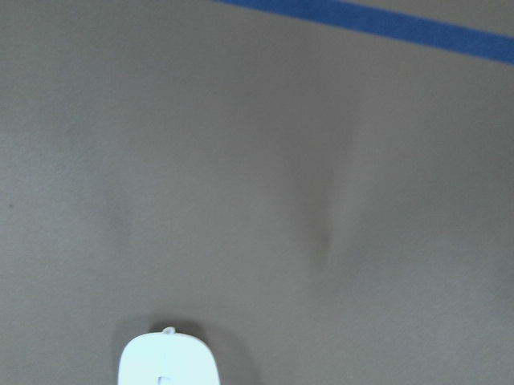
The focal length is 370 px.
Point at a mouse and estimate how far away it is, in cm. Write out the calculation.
Location: (169, 357)
Opposite edges: (121, 355), (213, 355)
Span in the image = 213 − 121 = 92 px
Real span ≈ 5.1 cm
Depth = focal length × real span / span in the image = 370 × 5.1 / 92 = 20.5 cm
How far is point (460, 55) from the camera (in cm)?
15.5
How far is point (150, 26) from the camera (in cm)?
16.7
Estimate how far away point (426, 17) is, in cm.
15.3
